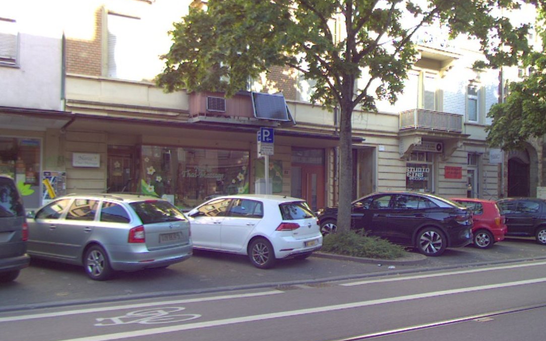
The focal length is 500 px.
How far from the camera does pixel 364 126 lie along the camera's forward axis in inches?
845

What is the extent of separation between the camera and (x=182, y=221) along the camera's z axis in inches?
369

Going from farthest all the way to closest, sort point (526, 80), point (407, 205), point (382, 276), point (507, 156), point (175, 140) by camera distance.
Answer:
point (507, 156) > point (526, 80) > point (175, 140) > point (407, 205) > point (382, 276)

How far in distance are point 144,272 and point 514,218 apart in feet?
40.8

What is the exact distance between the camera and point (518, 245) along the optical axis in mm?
14429

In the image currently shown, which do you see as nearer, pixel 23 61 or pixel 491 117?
pixel 23 61

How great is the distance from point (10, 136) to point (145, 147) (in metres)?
4.41

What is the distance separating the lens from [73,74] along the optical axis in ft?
52.3

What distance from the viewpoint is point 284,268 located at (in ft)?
33.4

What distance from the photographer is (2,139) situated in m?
18.5

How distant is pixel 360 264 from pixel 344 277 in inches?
48.2

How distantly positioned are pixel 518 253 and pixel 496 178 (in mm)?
14236

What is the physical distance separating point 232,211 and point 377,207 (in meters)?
4.36

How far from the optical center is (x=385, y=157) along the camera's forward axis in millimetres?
22180

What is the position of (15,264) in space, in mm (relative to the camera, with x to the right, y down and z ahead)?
(-4173, 1470, 8117)

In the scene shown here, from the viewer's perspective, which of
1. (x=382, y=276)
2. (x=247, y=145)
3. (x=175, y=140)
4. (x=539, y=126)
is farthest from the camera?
(x=539, y=126)

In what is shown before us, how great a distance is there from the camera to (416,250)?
12350 millimetres

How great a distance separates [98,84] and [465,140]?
17649 millimetres

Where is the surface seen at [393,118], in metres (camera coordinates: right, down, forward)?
(5.51, -2.30, 22.57)

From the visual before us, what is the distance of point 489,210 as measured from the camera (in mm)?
14407

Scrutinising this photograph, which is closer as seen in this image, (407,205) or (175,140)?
(407,205)

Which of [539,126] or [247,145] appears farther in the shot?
[539,126]

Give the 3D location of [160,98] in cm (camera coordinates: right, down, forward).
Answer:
(-386, -237, 1724)
